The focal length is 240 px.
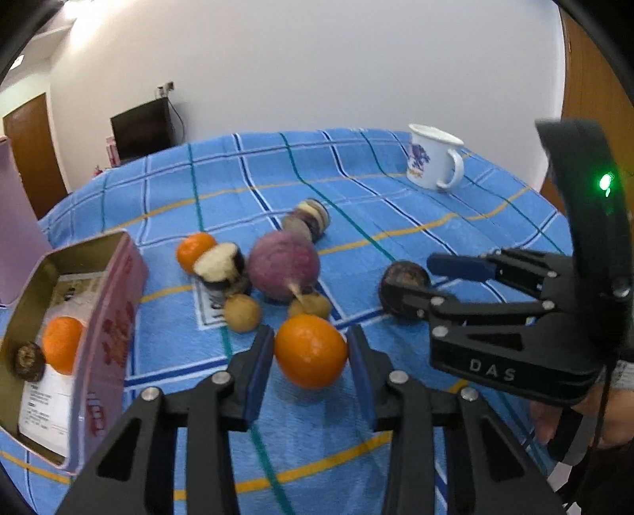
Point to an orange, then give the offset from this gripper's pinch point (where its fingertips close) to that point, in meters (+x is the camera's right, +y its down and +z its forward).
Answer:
(311, 351), offset (0.001, 0.002, -0.024)

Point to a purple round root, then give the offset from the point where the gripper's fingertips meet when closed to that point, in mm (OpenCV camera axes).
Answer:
[283,266], offset (-17, -38, 21)

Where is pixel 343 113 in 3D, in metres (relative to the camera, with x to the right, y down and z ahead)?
(0.179, -0.854, 1.102)

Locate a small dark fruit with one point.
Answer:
(28,361)

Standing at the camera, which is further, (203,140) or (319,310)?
(203,140)

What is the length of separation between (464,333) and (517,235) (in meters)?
0.324

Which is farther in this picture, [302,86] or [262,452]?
[302,86]

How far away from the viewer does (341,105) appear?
1.076 meters

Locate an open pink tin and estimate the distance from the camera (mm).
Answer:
(115, 317), 130 mm

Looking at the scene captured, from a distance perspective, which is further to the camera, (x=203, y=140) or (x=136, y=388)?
(x=203, y=140)

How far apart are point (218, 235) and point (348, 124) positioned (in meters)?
1.216

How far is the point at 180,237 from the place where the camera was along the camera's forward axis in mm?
238

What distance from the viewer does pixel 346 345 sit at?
11.6cm

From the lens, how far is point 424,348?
5.85 inches

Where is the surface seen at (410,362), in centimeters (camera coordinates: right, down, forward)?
(6.5, 6.0, 14.1)

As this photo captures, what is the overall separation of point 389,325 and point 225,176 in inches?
11.85

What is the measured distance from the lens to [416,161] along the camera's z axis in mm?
342

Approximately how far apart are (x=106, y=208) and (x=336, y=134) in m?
0.402

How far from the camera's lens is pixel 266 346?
100 millimetres

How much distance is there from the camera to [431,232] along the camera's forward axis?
254 millimetres

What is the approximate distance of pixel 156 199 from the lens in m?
0.279
